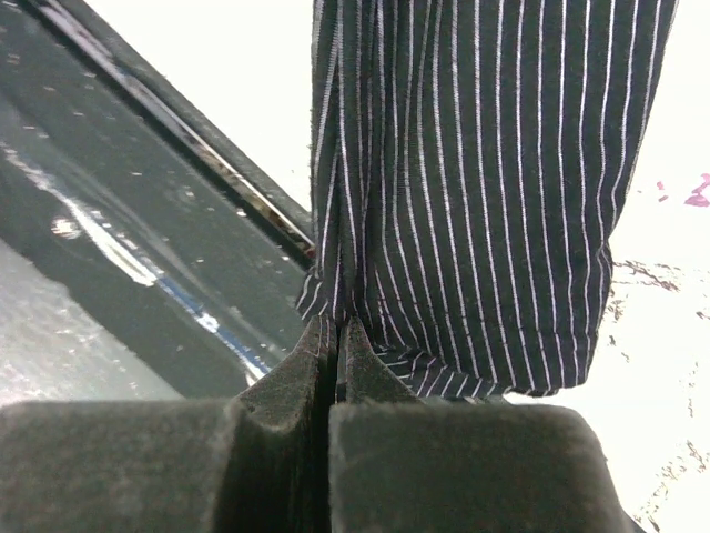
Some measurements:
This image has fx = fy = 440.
Input: The point at (37, 468) is how far from the camera (inches)? Answer in JSON.
Output: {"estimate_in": 1.2}
Input: Of the two, the point at (83, 302) and the point at (373, 184), which one is farther back? Answer in JSON.
Output: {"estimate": "point at (83, 302)"}
Input: Need depth of the point at (67, 19) from the camera. Report lengths in inches. Answer in JSON.
Output: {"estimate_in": 6.3}
Input: Distance between the point at (83, 302) and the point at (67, 19) please
Report lengths in inches. Answer in JSON.
Output: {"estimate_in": 5.5}
Input: What's the depth to the point at (311, 59) (inches)? Answer in JSON.
Output: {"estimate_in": 5.2}
Input: The point at (632, 341) is how far from the camera (inches)? Answer in JSON.
Output: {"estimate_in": 5.6}
Input: What's the depth of the point at (393, 114) in this frame (inches)? Answer in JSON.
Output: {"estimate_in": 4.9}
Input: What distance separates the point at (632, 341) from the point at (373, 184) (inches)? Answer in JSON.
Output: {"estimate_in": 3.9}
